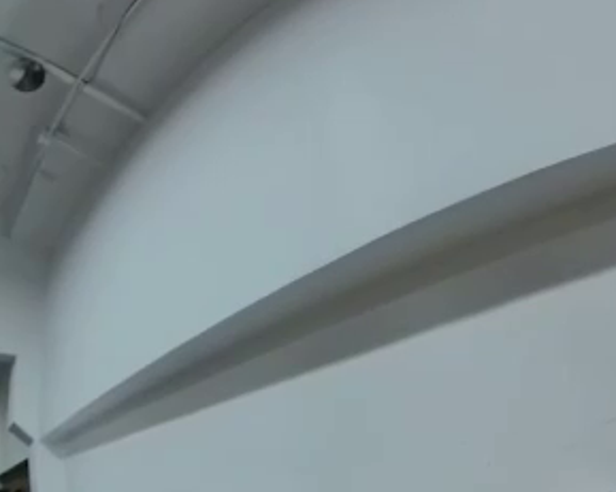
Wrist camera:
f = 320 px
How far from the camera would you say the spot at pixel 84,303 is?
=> around 1521 millimeters
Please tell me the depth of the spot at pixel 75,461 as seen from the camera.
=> around 1452 millimeters
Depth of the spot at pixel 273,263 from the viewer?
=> around 734 millimeters
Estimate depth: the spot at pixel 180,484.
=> around 862 millimeters
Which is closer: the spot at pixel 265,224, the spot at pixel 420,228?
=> the spot at pixel 420,228
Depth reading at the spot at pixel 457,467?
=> around 462 millimeters
